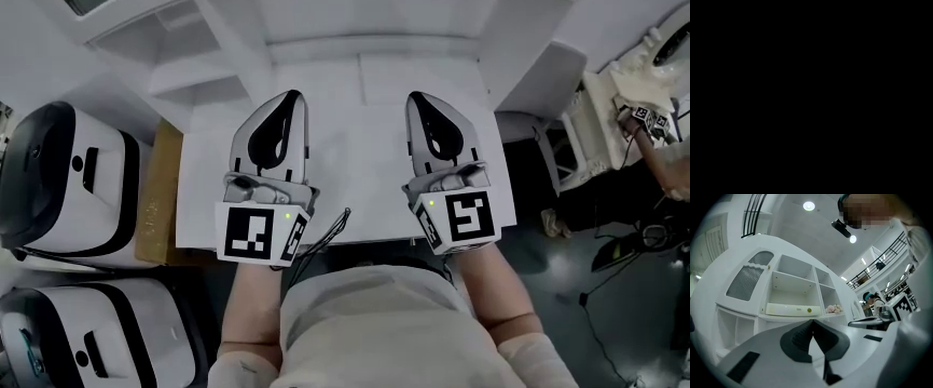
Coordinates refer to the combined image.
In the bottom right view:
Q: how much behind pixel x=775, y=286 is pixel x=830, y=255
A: 289.2 cm
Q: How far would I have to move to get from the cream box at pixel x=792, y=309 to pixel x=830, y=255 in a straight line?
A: 420.7 cm
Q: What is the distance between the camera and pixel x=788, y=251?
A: 110.5 cm
